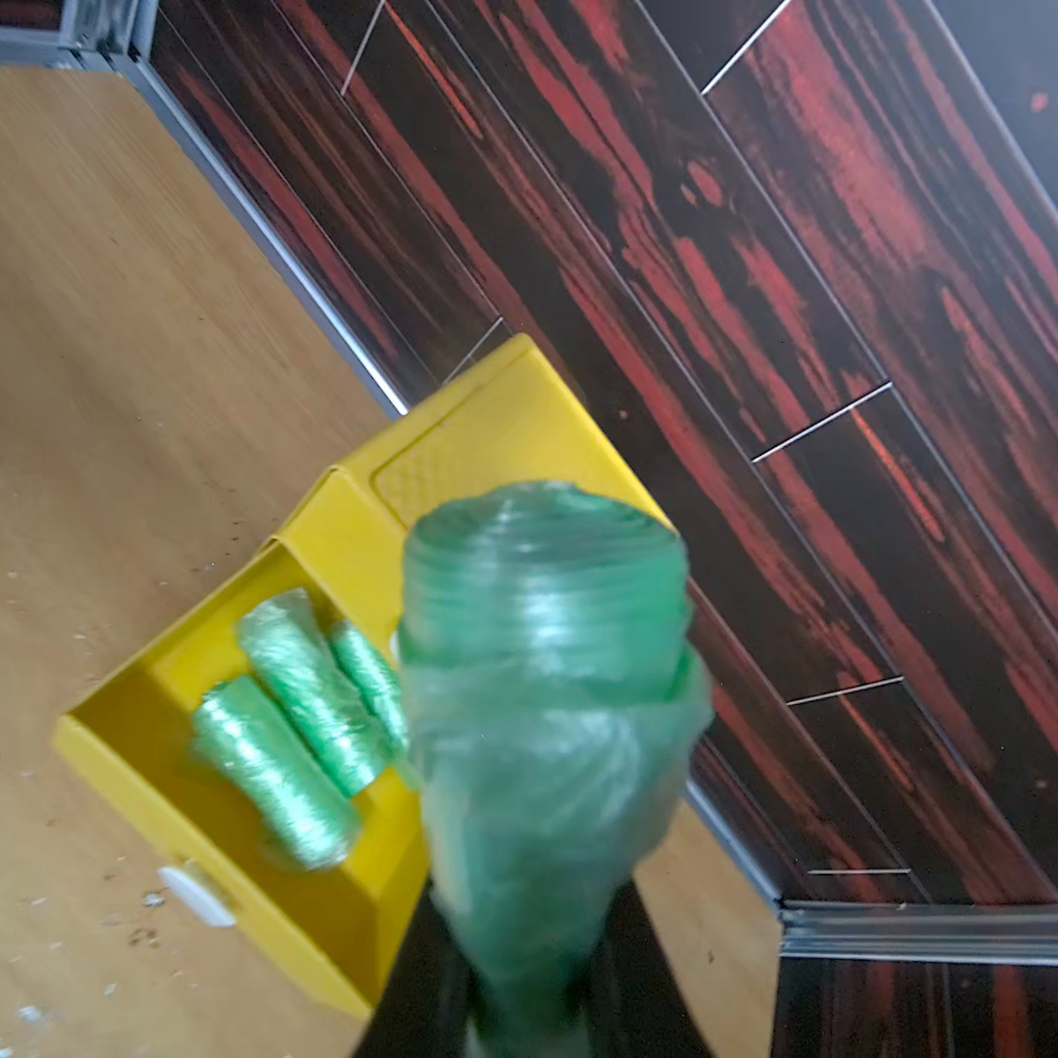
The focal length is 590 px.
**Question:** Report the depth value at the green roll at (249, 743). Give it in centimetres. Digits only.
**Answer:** 30.3

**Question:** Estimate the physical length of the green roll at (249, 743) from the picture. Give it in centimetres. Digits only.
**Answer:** 10.8

